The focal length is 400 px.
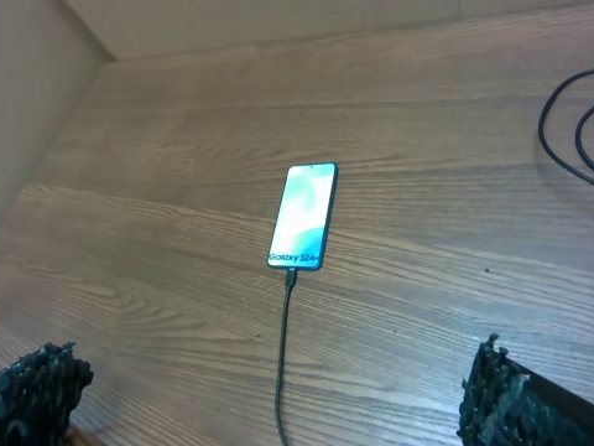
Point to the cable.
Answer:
(282, 347)

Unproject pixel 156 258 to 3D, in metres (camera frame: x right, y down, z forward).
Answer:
(-0.223, 0.056, 0.627)

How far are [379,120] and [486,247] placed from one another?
0.24m

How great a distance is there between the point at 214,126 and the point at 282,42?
21.5 centimetres

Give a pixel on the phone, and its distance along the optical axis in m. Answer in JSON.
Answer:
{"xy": [305, 216], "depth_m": 0.546}

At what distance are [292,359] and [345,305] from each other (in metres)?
0.09

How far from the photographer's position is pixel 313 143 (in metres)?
0.61

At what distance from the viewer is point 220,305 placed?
540 mm

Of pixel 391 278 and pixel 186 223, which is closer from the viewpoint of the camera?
pixel 391 278

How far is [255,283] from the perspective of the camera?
21.04 inches

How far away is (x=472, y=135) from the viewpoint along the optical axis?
51.6 centimetres

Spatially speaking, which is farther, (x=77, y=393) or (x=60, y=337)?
(x=60, y=337)

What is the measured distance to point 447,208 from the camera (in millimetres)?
482

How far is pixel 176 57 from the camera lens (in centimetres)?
89.6

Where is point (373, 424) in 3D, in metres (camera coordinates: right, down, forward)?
(0.075, 0.201, 0.405)

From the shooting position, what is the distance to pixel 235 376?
48.5 cm

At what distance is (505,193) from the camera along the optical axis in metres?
0.46

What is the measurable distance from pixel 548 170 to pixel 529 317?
0.17 m

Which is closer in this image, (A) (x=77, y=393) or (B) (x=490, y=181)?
(A) (x=77, y=393)
